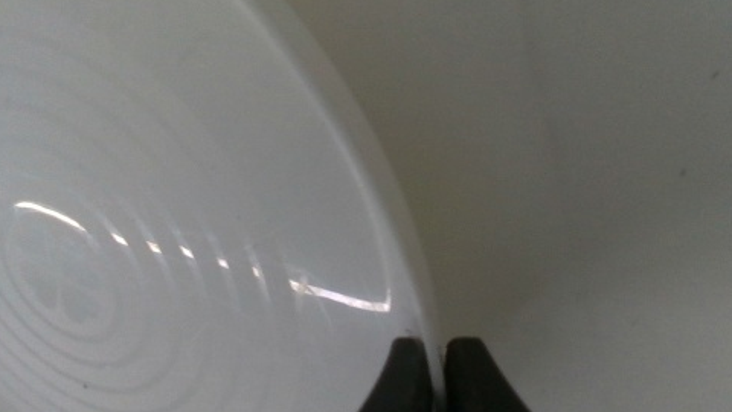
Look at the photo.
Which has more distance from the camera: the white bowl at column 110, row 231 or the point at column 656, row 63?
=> The white bowl at column 110, row 231
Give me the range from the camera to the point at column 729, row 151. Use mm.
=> Roughly 108 mm
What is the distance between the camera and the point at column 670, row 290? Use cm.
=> Roughly 11.8 cm
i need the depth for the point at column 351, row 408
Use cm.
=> Roughly 9.2 cm
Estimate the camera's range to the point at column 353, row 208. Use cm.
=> Roughly 12.2 cm
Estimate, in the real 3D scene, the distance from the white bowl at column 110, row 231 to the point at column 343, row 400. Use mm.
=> Roughly 58 mm
